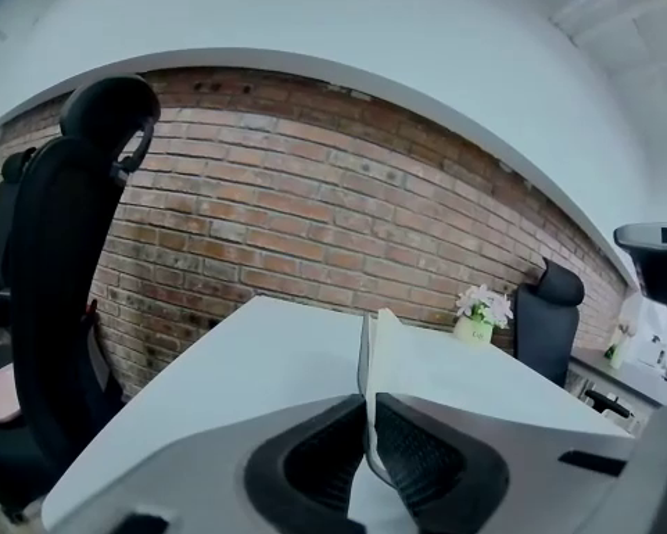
Now find how far point (189,418) is from point (235,214). [metres]
Answer:
0.568 m.
Estimate the camera's range to point (336,269). [metres]
Answer:
0.655 m.
Calculate the distance from point (271,132) to point (462,230). [metres]
Answer:
0.718 m.
I need the actual distance from point (305,146) to point (526,351), not the on-screen one. [metres]
Answer:
1.090 m.
Estimate how far from the lens point (526,351) is. [metres]
Answer:
0.569 m.
Depth to point (189,418), please. [metres]
Answer:
0.169 m.
At what distance from the camera does point (271,132) appear, in metres?
Answer:
0.609 m.
Report the depth value at point (462,230). [metres]
Answer:
0.670 m.
